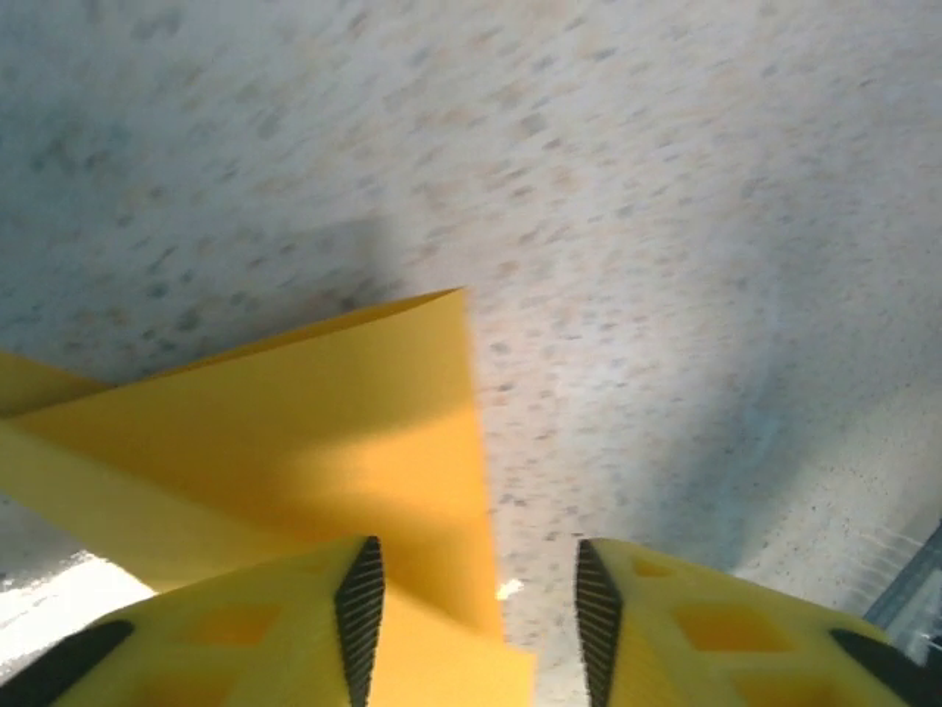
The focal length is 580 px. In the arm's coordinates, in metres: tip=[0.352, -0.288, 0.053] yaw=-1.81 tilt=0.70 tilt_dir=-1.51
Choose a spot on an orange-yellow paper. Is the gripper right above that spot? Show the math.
Orange-yellow paper: pixel (328, 430)
Where the gripper would land: (370, 478)
Gap right in the picture ~ -0.008 m
Gap up in the picture ~ 0.013 m
Picture right, in the arm's axes = (cos(yaw), sin(yaw)) = (cos(-1.81), sin(-1.81)) = (-0.237, -0.972)
Picture up, in the arm's axes = (-sin(yaw), cos(yaw)) = (0.972, -0.237)
Move = gap right * picture right + gap up * picture up = -0.008 * (-0.237, -0.972) + 0.013 * (0.972, -0.237) = (0.015, 0.005) m
Goal = tip + move = (0.352, -0.288) + (0.015, 0.005) = (0.367, -0.283) m
Distance to move = sqrt(0.015**2 + 0.005**2) = 0.016 m
Lined up (within 0.02 m)? 0.016 < 0.02, so yes
